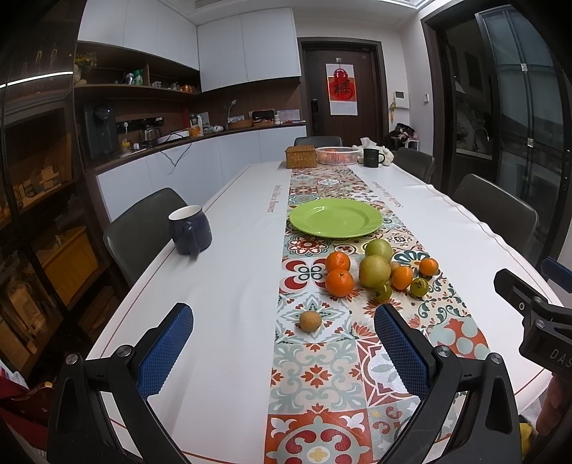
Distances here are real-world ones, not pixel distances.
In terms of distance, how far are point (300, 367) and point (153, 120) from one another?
6.785ft

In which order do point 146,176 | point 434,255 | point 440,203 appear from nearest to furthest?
point 434,255 < point 440,203 < point 146,176

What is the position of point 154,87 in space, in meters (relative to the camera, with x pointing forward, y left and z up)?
(1.158, 0.999, 1.201)

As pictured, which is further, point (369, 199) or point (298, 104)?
point (298, 104)

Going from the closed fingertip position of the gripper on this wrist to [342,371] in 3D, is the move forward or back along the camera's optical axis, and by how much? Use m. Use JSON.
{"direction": "forward", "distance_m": 0.072}

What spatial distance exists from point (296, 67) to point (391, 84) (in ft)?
3.672

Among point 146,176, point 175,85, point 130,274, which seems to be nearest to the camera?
point 130,274

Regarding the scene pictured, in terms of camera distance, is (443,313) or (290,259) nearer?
(443,313)

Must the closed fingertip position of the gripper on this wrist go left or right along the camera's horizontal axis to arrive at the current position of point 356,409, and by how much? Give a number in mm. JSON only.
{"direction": "right", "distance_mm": 72}

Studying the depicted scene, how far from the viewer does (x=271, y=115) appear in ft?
6.720

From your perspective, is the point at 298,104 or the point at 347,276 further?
the point at 298,104

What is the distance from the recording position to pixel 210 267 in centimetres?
40.0

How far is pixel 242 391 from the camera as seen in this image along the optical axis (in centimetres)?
19.2

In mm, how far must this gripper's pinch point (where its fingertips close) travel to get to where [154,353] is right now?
81

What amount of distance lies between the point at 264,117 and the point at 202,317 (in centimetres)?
227.3

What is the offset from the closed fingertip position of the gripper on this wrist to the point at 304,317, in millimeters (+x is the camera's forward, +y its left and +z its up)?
(123, -25, -56)

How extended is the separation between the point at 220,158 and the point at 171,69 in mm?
1080

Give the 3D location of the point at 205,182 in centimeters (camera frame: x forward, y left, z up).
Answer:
(171.6, 65.9, 50.2)

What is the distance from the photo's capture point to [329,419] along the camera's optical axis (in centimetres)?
15.7

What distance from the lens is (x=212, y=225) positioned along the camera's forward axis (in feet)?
1.851

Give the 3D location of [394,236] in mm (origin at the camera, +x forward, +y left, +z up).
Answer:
(432, -238, 14)

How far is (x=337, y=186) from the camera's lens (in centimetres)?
76.0

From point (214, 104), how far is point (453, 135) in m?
2.521

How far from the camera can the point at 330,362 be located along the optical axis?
216 mm

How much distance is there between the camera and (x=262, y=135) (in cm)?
198.7

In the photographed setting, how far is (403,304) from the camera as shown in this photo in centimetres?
27.1

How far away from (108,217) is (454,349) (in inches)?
46.36
